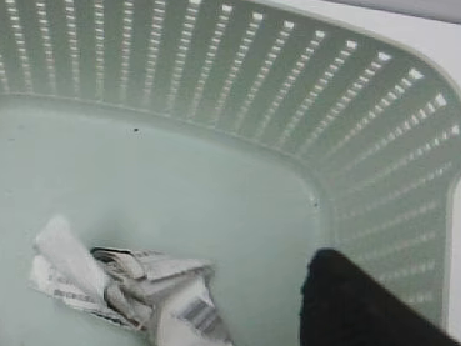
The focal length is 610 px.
Please estimate the fingertips' distance from the basket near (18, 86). (Unit: centimetres) Distance from the claw tips to the basket is estimated at 15.7 cm.
